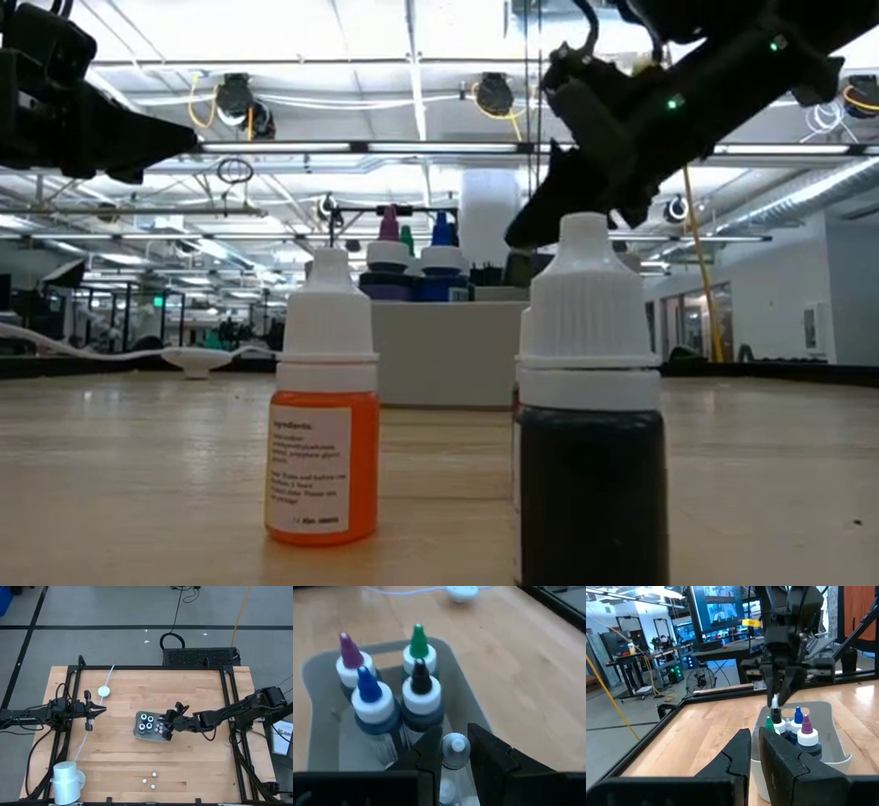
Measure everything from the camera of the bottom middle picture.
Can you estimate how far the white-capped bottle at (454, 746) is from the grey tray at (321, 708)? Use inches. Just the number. 6.3
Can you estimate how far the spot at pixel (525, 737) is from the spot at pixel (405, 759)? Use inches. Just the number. 7.8
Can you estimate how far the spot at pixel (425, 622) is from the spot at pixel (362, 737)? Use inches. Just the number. 9.3
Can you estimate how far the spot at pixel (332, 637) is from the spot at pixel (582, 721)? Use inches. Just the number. 15.1
